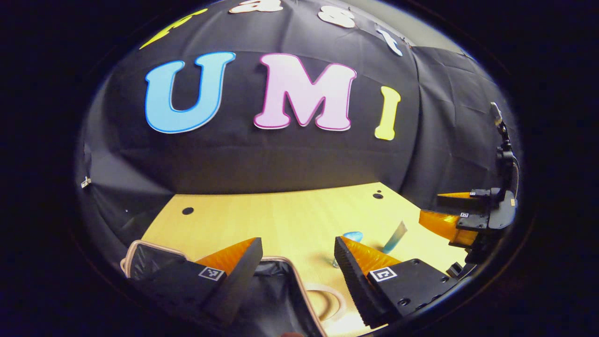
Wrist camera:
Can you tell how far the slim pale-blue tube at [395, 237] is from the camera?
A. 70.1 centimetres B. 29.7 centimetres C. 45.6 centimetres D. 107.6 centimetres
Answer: B
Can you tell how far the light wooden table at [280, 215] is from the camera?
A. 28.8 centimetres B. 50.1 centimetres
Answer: B
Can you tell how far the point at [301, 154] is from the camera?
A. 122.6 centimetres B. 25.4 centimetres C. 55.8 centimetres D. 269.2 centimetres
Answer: C
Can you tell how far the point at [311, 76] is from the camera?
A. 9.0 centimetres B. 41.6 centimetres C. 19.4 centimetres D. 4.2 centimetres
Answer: B
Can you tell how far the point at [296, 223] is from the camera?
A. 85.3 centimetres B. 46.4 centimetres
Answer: B
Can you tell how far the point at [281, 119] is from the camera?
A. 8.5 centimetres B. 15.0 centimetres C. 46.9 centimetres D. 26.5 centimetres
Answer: C
